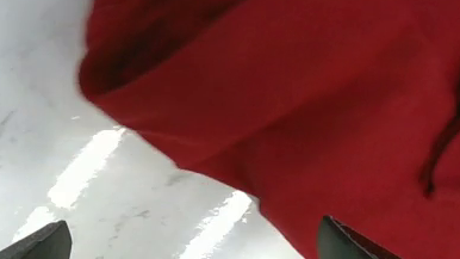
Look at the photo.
Which way is the red cloth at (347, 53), left or right of the gripper jaws?
=> right
In the approach direction, what's the distance between the fingertips and the red cloth?
=> ~0.066 m
